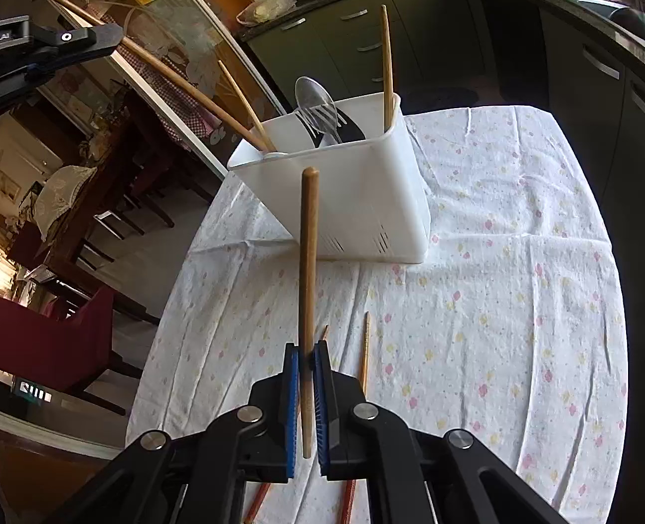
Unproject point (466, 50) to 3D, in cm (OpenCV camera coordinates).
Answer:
(84.7, -122.0, 130.7)

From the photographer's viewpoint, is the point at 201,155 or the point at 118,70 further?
the point at 201,155

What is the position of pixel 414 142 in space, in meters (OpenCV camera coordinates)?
(0.130, -0.167, 0.394)

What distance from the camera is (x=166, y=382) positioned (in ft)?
1.18

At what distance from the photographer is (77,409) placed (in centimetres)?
169.6

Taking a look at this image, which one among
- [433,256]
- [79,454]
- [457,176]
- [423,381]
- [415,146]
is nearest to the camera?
[423,381]

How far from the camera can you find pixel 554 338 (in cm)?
20.0

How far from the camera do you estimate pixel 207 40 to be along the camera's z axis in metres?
1.20

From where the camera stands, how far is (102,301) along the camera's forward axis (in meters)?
1.25

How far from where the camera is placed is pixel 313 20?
1.30 meters

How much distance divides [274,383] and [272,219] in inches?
14.18

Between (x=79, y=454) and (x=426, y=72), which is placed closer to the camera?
(x=79, y=454)

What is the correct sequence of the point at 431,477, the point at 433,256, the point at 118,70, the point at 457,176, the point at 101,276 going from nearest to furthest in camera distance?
the point at 431,477 → the point at 433,256 → the point at 457,176 → the point at 118,70 → the point at 101,276

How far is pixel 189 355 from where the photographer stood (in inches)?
14.38

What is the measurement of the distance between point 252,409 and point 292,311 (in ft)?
0.84

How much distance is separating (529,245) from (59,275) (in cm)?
195.2

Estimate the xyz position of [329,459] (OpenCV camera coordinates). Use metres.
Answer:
(0.003, 0.049, 0.065)

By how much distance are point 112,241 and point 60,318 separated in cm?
128.1

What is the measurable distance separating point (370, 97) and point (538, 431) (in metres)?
0.29

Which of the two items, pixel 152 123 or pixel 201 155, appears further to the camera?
pixel 152 123

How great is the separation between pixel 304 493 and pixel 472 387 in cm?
17.4

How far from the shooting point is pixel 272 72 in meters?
1.62

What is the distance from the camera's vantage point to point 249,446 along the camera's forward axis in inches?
2.63
